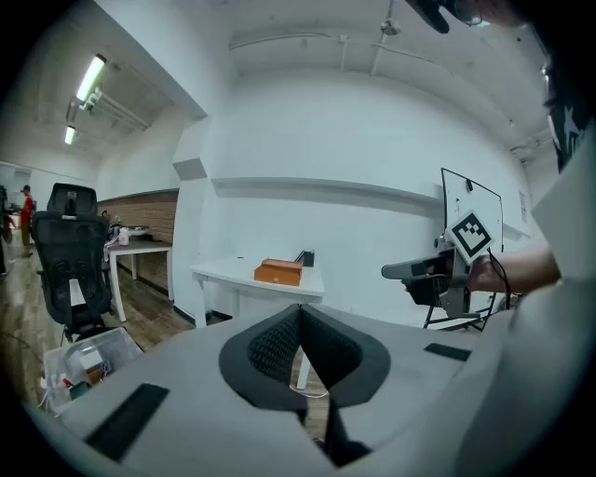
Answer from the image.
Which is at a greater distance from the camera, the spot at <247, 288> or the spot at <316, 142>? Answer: The spot at <316, 142>.
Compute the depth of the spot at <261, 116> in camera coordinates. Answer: 1155 millimetres.
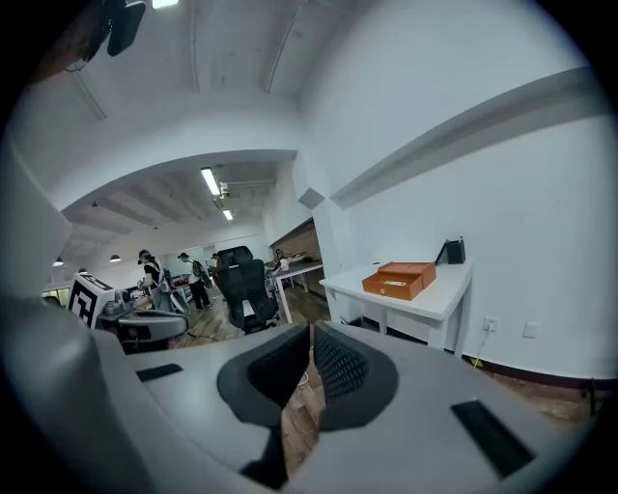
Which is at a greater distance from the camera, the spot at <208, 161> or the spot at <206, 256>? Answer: The spot at <206, 256>.
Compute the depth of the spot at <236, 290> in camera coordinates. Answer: 1341 millimetres.
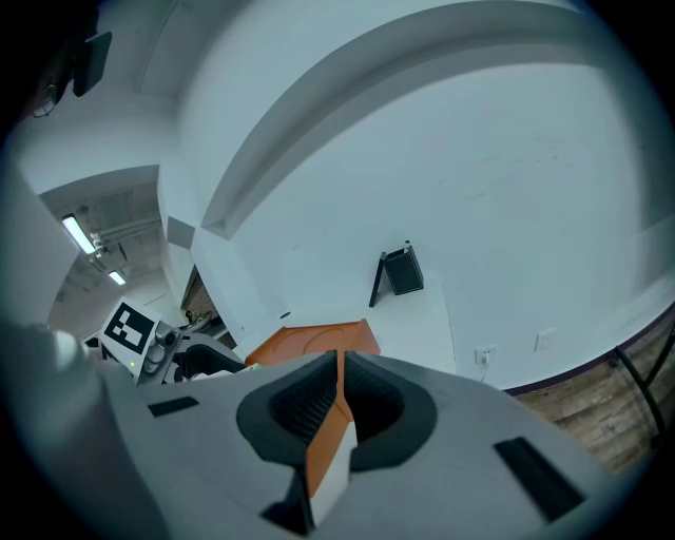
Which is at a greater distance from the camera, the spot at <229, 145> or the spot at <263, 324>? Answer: The spot at <263, 324>.
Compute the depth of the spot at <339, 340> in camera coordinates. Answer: 262 millimetres.
